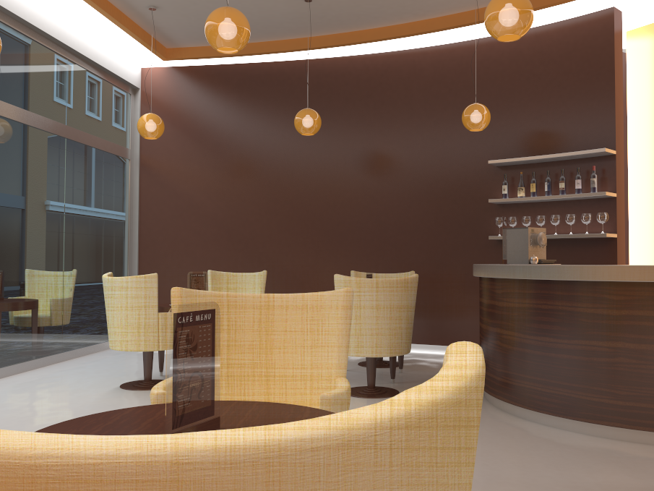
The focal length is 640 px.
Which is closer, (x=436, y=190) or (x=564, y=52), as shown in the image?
(x=564, y=52)

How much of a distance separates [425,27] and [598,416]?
5.13 metres

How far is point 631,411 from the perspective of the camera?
12.9 feet

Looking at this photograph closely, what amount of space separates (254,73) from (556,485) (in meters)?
6.83

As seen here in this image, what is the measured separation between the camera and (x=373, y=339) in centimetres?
516

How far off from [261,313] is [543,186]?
5295mm

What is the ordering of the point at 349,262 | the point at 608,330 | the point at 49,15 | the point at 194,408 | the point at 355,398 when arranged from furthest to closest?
the point at 349,262 > the point at 49,15 > the point at 355,398 > the point at 608,330 > the point at 194,408

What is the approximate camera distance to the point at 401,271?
26.3 ft

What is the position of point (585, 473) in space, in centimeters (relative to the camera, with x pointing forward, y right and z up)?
(339, 137, -121)

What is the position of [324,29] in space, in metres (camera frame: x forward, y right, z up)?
(7.93, -0.04, 2.68)

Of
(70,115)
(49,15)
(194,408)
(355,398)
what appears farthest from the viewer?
(70,115)

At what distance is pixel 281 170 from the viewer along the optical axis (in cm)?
854

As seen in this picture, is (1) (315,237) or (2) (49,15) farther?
(1) (315,237)

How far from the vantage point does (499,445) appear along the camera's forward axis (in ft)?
12.8

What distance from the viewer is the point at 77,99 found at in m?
7.50

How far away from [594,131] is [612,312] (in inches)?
133

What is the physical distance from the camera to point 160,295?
8802mm

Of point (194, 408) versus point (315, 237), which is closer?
point (194, 408)

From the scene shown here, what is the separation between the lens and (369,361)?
5.46m

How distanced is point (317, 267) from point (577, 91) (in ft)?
12.4

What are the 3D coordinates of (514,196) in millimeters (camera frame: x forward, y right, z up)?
(7353, 2171, 568)

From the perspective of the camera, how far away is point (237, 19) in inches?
161

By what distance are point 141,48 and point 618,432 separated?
7135 millimetres
